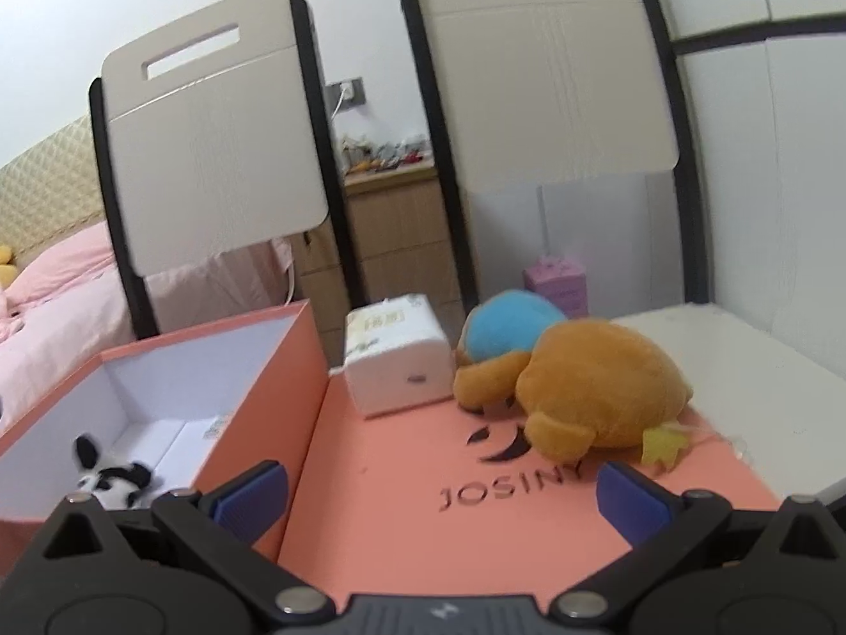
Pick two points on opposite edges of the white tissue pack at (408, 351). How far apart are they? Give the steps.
True size ~ 8.8 cm
Edges: (342, 367), (449, 342)
Size in pixels = sqrt((449 - 342)**2 + (367 - 342)**2) = 110 px
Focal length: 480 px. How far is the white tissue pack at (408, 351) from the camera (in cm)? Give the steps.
Distance = focal length * true size / size in pixels = 480 * 8.8 / 110 = 38.4 cm
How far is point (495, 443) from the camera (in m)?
0.341
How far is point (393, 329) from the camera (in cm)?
41.0
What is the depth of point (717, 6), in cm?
37.5
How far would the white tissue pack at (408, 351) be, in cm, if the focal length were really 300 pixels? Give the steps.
Distance = focal length * true size / size in pixels = 300 * 8.8 / 110 = 24.0 cm
